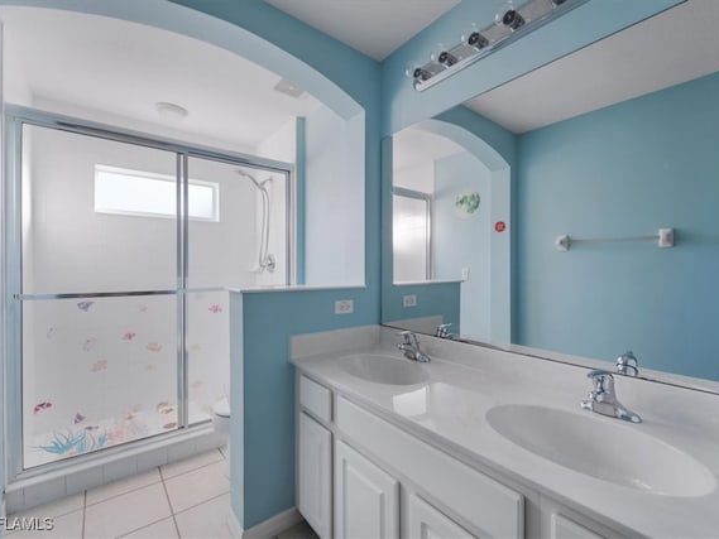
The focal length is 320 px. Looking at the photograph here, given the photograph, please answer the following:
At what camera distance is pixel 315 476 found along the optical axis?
57.0 inches

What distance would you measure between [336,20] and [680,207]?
1675 millimetres

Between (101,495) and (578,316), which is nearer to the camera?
(578,316)

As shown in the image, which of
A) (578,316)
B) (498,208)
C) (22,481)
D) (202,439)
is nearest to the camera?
(578,316)

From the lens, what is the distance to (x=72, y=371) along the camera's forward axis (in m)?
2.13

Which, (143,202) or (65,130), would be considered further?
(143,202)

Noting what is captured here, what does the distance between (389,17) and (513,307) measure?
1.53 metres

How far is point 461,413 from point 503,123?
3.92 feet

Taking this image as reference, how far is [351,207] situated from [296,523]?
5.57 feet

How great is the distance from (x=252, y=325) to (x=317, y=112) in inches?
76.1

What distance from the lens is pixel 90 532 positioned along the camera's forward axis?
1.63 m

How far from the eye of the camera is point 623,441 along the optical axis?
85cm

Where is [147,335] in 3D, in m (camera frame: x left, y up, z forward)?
(1.51, -0.47, 2.37)

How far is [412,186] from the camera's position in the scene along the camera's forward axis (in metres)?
1.87

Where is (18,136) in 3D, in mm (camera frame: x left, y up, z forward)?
(1875, 731, 1855)

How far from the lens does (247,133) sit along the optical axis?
3.16 metres

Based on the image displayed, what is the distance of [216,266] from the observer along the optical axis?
266 centimetres

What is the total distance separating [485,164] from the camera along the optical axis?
4.92 feet

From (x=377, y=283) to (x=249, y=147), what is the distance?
8.06 ft

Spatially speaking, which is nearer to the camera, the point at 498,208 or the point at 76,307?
the point at 498,208

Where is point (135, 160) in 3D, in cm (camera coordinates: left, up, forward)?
(155, 76, 231)

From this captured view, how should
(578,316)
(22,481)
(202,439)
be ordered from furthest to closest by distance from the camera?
(202,439)
(22,481)
(578,316)

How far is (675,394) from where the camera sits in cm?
89
